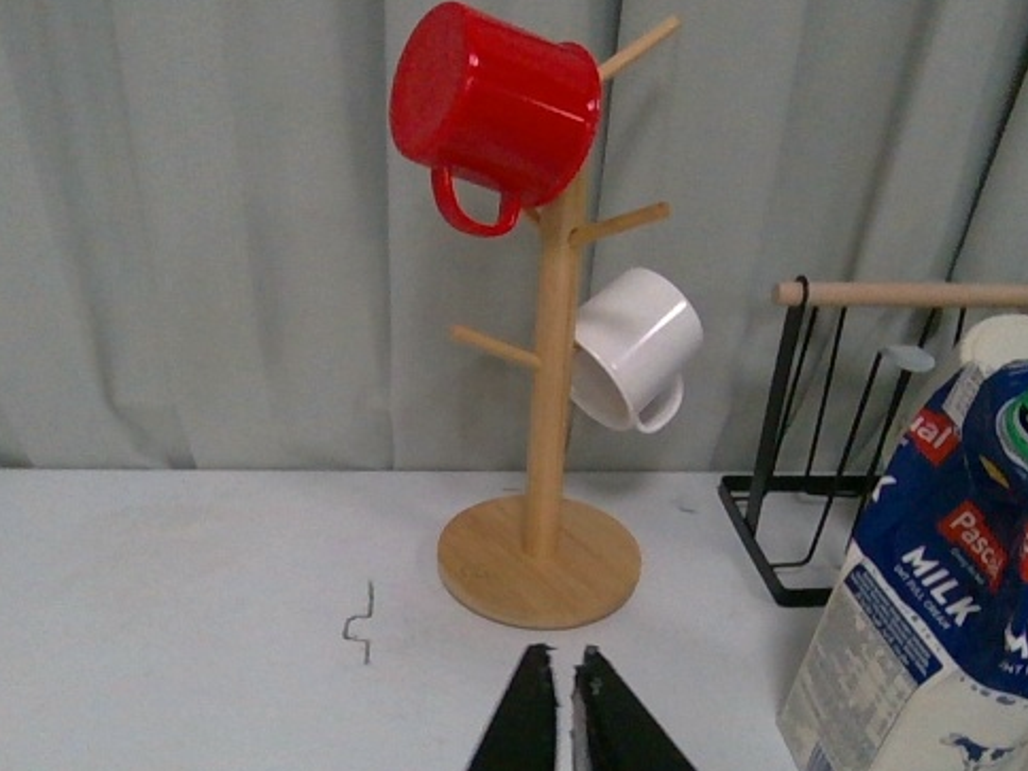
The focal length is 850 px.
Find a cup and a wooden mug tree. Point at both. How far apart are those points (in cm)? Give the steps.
Cup: at (636, 334), depth ≈ 45.2 cm
Wooden mug tree: at (542, 561), depth ≈ 50.9 cm
Offset in the image plane ≈ 13.5 cm
Depth offset = 50.9 - 45.2 = 5.7 cm
Distance = √(offset in the image plane² + depth offset²) = √(13.5² + 5.7²) = 14.7 cm
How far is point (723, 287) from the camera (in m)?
0.526
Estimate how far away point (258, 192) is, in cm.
47.8
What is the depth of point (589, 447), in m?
0.607
